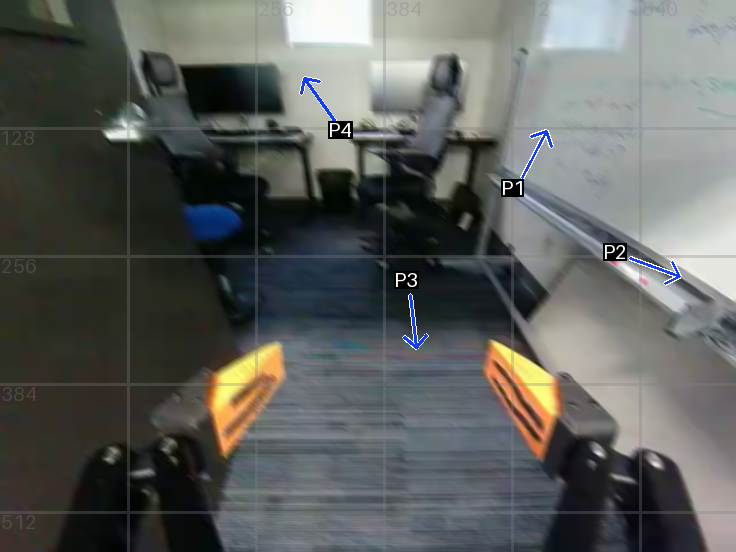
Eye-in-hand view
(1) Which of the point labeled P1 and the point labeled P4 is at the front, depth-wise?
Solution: The point labeled P1.
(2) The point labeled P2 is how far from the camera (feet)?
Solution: The camera is 2.0 feet from the point labeled P2.
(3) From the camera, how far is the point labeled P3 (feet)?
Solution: 4.6 feet, roughly.
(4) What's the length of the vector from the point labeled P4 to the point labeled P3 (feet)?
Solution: Best guess: 8.7 feet.
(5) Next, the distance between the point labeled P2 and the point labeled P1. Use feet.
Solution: ~2.6 feet
